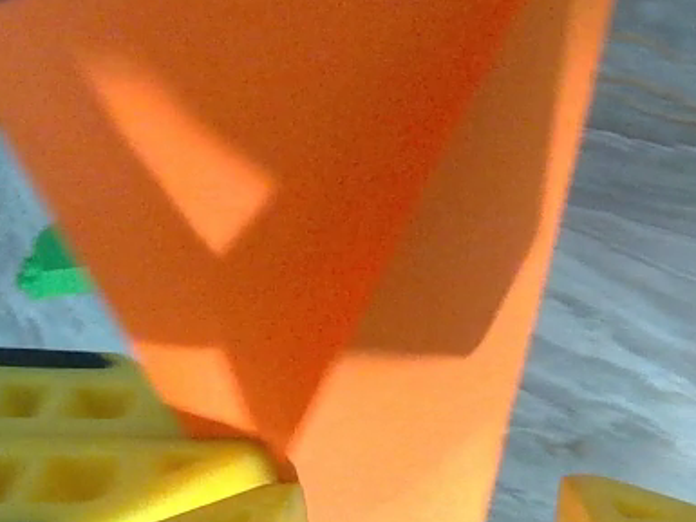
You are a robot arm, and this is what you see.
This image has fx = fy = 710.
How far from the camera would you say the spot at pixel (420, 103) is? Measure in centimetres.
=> 8.8cm
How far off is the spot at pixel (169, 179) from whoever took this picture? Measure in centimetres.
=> 9.3cm
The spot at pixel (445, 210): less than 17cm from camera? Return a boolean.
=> true
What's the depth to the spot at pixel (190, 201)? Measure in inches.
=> 3.7in
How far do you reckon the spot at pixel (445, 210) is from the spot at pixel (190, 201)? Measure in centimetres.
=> 3.3cm
